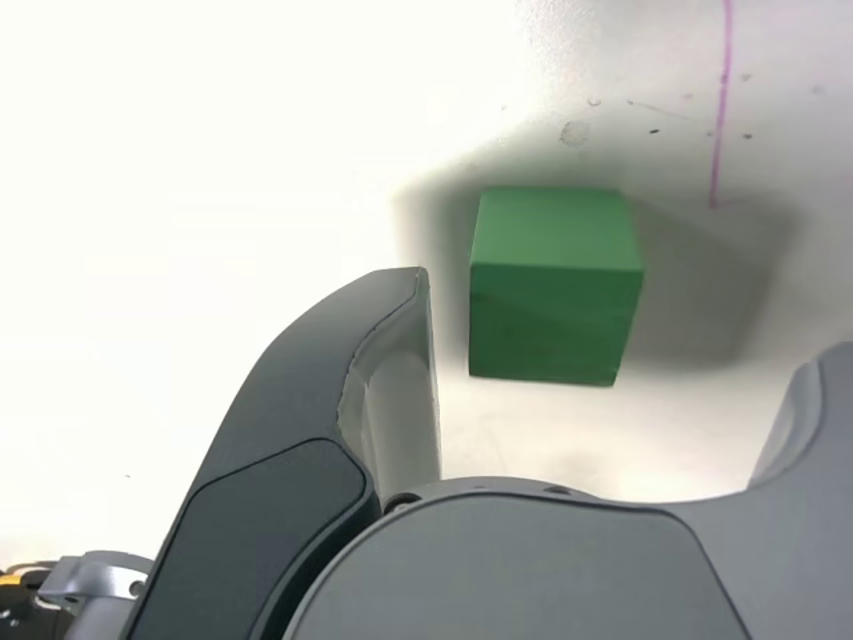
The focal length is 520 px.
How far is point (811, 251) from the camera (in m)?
0.147
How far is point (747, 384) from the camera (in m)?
0.184
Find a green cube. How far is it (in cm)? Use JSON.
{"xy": [553, 288], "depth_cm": 12.0}
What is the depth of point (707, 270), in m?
0.157
